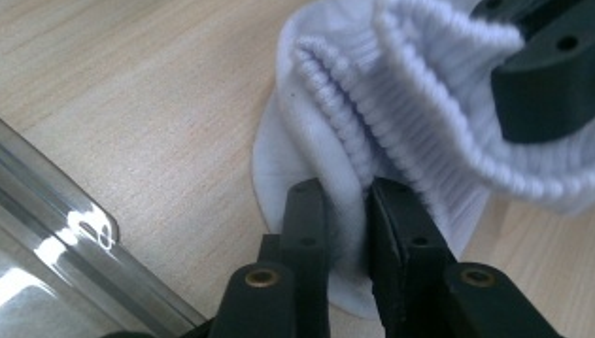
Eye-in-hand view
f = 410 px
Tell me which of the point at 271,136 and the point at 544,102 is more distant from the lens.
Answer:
The point at 271,136
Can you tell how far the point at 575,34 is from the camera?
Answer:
6.6 cm
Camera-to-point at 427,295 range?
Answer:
6.7 cm
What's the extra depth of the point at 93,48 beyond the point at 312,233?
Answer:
3.7 cm
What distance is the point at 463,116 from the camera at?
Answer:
7.9 cm
